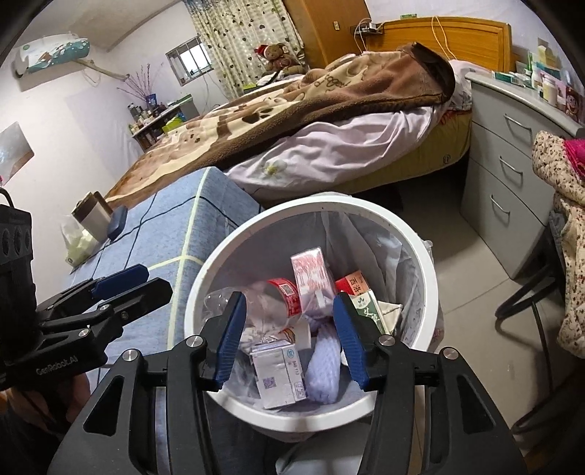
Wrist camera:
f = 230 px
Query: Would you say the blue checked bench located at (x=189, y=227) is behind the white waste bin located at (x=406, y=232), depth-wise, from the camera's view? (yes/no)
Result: yes
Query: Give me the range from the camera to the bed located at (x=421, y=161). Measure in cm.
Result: Estimated at 57.3 cm.
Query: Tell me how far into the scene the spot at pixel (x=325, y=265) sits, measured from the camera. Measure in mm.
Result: Somewhere near 239 mm.
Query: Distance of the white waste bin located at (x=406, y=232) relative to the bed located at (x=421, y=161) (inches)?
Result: approx 21.6 in
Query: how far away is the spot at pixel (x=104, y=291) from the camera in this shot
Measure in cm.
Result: Roughly 14.5 cm.
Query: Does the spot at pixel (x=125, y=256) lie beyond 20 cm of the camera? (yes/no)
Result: yes
